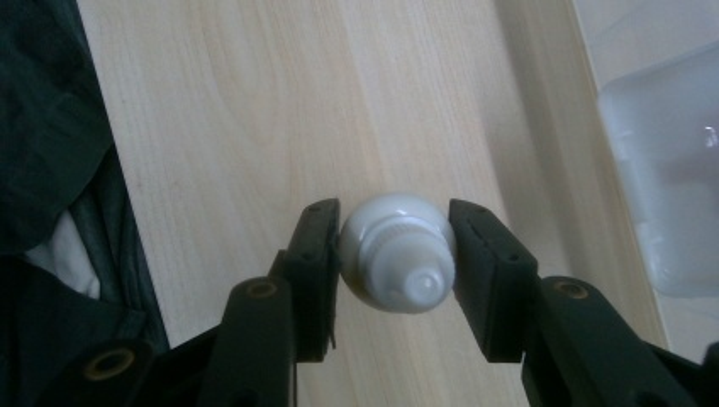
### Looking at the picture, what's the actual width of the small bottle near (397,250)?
about 28 mm

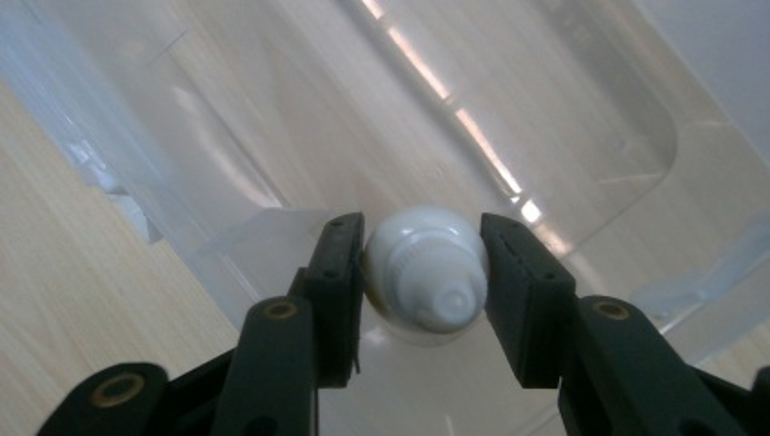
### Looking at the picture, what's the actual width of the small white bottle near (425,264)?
about 28 mm

